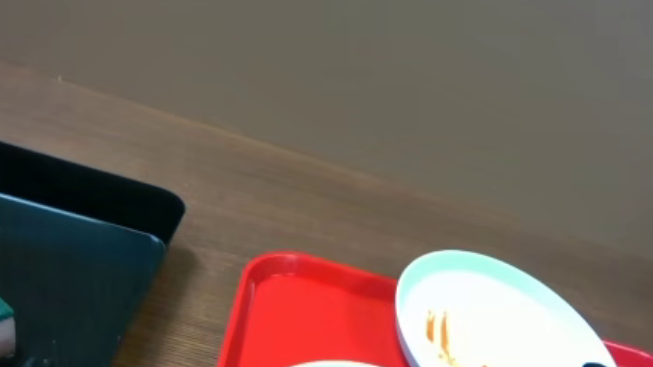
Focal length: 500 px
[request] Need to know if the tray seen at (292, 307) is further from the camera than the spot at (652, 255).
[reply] No.
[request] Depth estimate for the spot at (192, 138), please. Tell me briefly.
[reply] The depth of the spot at (192, 138) is 55.9 cm.
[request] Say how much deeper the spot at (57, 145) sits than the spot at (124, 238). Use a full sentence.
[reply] The difference in camera distance, the spot at (57, 145) minus the spot at (124, 238), is 8.7 cm.
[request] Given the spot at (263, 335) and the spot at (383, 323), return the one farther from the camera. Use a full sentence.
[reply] Given the spot at (263, 335) and the spot at (383, 323), the farther one from the lens is the spot at (383, 323).
